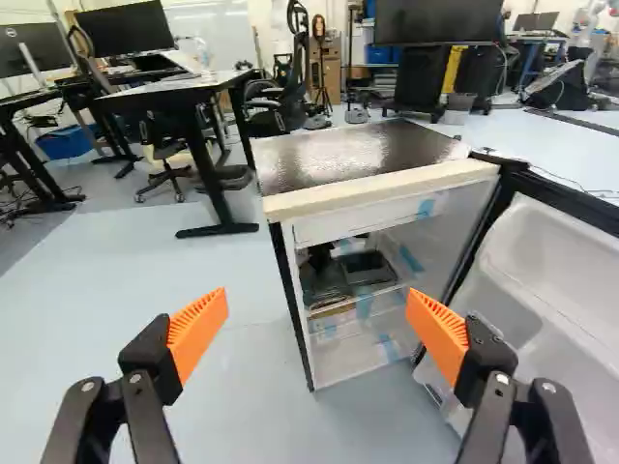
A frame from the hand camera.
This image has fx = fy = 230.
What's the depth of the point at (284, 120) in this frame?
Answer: 65.0 in.
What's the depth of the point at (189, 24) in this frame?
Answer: 129.5 in.
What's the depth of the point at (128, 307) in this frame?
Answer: 42.5 in.
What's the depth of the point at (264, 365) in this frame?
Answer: 33.9 in.
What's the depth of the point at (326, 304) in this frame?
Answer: 29.5 in.
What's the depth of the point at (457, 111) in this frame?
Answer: 129.6 in.
